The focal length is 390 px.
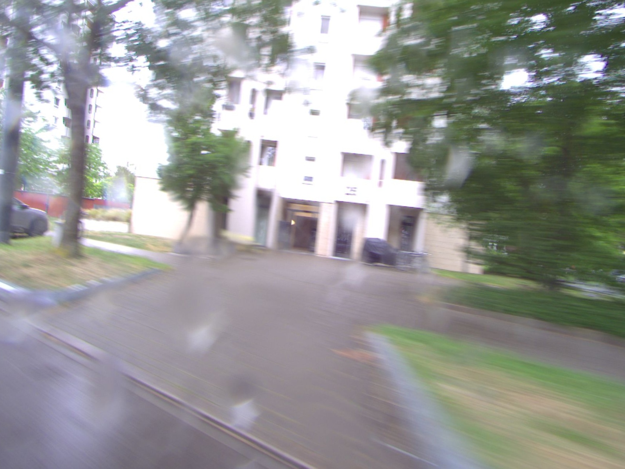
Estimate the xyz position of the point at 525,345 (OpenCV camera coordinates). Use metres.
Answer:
(3.47, 1.73, 6.08)

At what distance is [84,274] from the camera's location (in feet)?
24.6

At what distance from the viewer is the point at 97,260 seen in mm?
8808

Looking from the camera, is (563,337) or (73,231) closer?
(563,337)

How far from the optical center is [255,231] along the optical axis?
2270cm

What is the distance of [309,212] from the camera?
83.2 ft

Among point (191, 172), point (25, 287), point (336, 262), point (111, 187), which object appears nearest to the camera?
point (25, 287)

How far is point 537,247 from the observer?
8874mm

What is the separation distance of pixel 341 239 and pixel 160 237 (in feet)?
32.5

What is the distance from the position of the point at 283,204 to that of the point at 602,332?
18.4m

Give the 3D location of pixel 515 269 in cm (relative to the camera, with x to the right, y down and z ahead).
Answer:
(424, 71, 786)

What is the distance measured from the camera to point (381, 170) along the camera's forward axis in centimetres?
2205

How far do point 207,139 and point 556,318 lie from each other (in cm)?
1340

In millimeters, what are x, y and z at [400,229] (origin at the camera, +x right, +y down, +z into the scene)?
(5105, -272, 21930)

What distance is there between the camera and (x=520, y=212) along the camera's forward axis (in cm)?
825

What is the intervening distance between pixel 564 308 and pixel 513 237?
1700 mm

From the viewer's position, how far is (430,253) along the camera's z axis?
21.7m

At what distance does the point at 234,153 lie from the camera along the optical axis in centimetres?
1639

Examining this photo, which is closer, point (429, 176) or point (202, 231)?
point (429, 176)

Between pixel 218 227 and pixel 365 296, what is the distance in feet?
45.9

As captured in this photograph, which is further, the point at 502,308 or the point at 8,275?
the point at 502,308

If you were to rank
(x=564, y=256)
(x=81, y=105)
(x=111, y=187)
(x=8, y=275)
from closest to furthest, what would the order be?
1. (x=8, y=275)
2. (x=564, y=256)
3. (x=81, y=105)
4. (x=111, y=187)

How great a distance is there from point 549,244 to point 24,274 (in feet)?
32.1
